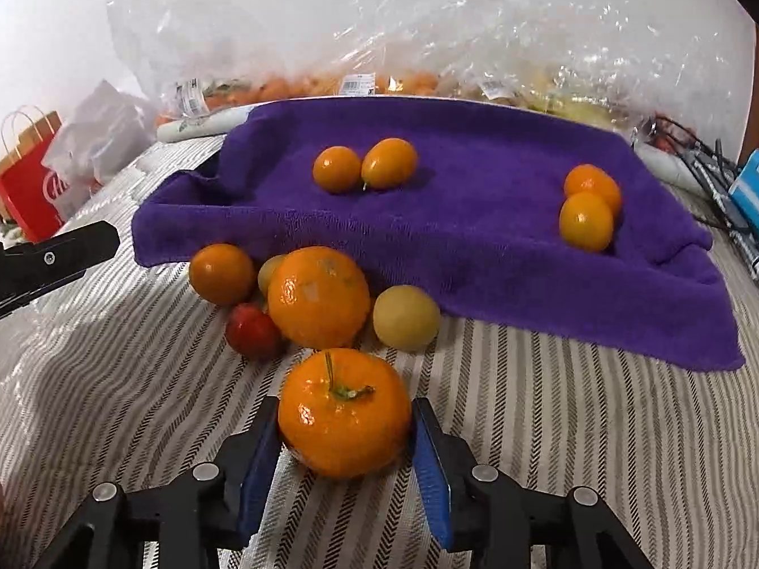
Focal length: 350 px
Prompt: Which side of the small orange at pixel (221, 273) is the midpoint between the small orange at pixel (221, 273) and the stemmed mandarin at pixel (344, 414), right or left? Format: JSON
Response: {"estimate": "right"}

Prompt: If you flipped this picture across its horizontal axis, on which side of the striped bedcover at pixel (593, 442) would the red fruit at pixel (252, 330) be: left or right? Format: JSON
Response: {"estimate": "left"}

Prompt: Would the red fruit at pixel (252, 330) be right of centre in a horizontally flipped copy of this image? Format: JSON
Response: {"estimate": "yes"}

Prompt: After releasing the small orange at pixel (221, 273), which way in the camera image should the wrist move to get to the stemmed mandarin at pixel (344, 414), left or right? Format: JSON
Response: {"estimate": "right"}

